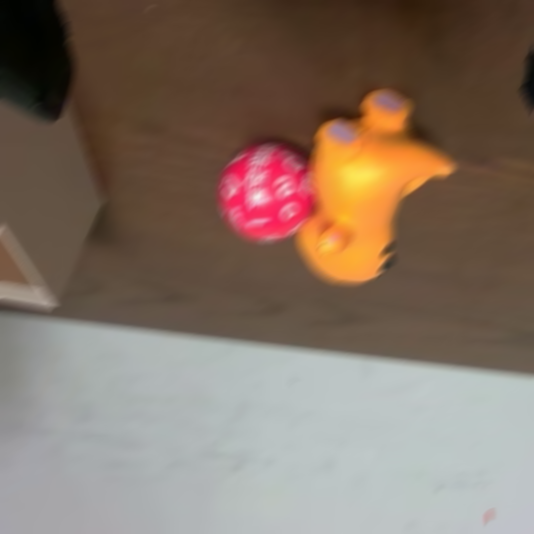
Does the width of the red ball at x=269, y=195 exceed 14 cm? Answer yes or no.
No.
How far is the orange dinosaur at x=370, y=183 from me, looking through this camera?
In this image, the depth of the orange dinosaur at x=370, y=183 is roughly 25.8 cm.
